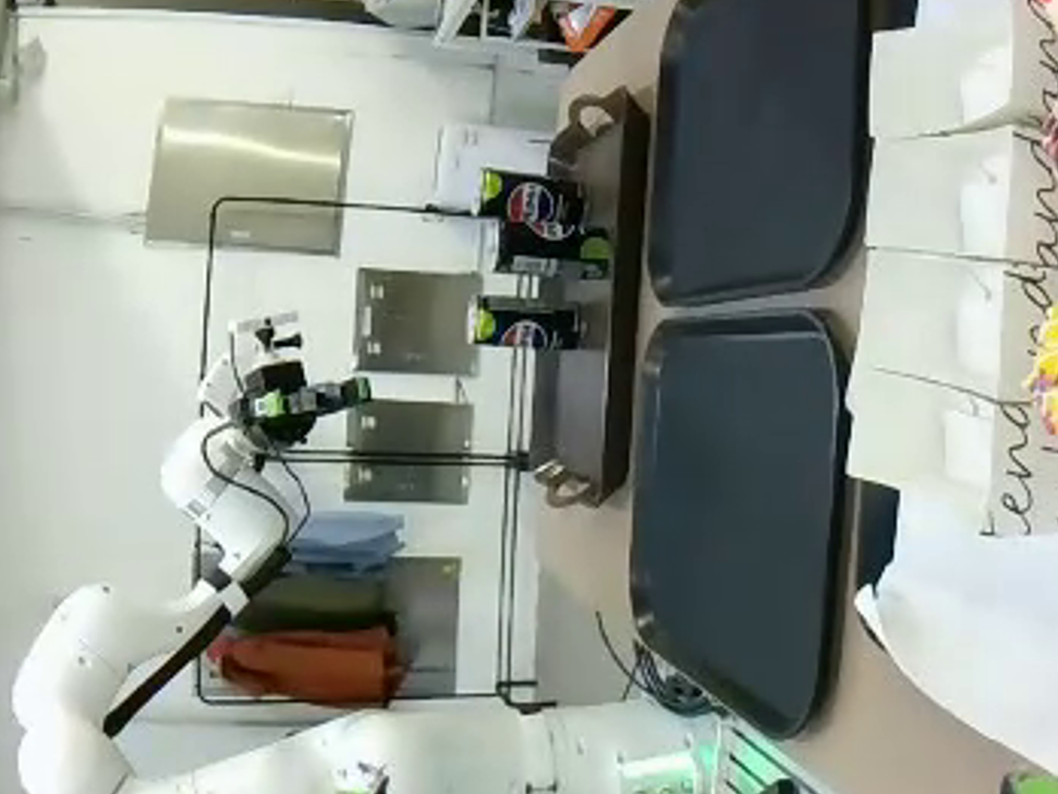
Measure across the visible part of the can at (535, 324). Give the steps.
Physical size: about 10.7 cm
Endpoints: (469, 318), (581, 329)
Size in the image = sqrt((581 - 469)^2 + (329 - 318)^2) = 113 px
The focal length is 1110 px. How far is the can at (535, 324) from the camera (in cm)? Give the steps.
Depth = focal length * physical size / size in the image = 1110 * 10.7 / 113 = 105.1 cm
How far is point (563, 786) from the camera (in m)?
1.136
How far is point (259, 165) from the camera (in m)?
4.303
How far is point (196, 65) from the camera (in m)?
4.136
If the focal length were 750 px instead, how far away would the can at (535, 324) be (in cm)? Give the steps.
Depth = focal length * physical size / size in the image = 750 * 10.7 / 113 = 71.0 cm
